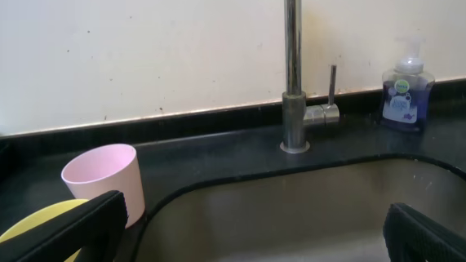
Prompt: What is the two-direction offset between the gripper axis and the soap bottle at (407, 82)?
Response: 24.7 cm right, 8.1 cm down

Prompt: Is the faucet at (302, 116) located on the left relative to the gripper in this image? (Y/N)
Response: N

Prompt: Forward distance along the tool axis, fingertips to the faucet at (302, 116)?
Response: 29.4 cm

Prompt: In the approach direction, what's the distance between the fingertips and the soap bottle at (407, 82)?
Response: 35.3 cm

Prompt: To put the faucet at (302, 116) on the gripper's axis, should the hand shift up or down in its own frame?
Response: down

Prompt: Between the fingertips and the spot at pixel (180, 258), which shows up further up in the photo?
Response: the fingertips

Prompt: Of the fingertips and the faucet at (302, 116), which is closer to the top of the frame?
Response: the faucet at (302, 116)

